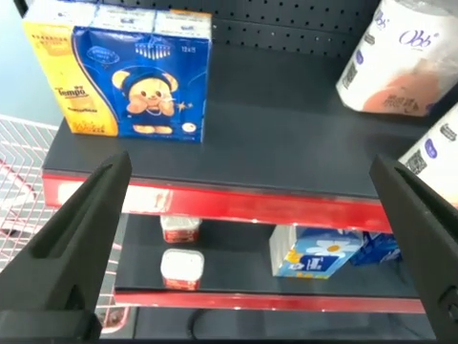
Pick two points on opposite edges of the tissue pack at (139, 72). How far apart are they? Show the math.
Actual span ≈ 16.1 cm
Edge pixels: (41, 64), (206, 79)
Apparent span = sqrt((206 - 41)^2 + (79 - 64)^2) = 166 px
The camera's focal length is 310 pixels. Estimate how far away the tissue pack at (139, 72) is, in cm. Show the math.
Depth = focal length * actual span / apparent span = 310 * 16.1 / 166 = 30.1 cm
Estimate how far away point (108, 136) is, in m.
0.388
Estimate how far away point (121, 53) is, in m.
0.290
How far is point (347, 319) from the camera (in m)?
1.102
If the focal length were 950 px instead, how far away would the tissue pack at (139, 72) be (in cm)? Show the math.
Depth = focal length * actual span / apparent span = 950 * 16.1 / 166 = 92.1 cm
